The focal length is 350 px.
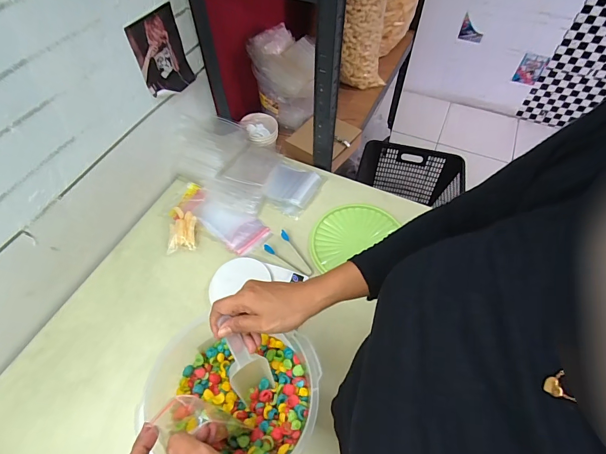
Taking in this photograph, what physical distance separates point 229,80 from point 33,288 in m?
0.622

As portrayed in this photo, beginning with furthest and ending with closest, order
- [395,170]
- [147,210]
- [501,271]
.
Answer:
[395,170] > [147,210] > [501,271]

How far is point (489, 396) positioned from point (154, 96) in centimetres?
71.8

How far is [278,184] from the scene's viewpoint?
2.648 ft

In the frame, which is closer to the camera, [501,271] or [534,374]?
[534,374]

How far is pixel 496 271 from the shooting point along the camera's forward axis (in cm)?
24.1

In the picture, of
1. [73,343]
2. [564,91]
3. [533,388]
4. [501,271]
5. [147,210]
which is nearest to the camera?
[533,388]

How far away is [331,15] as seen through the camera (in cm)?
56.4

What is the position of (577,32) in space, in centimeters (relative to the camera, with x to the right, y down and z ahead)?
(124.1, -88.1, 156.6)

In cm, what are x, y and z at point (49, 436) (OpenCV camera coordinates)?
(-41.1, 33.9, 56.1)

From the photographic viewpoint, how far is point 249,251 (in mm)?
731

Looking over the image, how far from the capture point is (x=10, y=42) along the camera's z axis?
1.458ft

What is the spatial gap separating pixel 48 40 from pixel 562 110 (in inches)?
87.05

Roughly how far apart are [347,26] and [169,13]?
20.11 inches

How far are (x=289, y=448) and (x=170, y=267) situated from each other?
438mm

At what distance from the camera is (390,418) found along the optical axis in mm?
243

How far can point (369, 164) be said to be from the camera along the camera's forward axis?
1.515 m

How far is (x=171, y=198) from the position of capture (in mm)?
798

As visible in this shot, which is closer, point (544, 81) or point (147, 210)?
point (147, 210)

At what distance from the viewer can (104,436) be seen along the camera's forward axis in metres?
0.560

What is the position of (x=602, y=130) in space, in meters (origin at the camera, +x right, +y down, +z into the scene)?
(0.195, -0.063, 0.225)

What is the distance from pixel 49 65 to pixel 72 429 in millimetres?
568

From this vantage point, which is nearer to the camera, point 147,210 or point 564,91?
point 147,210
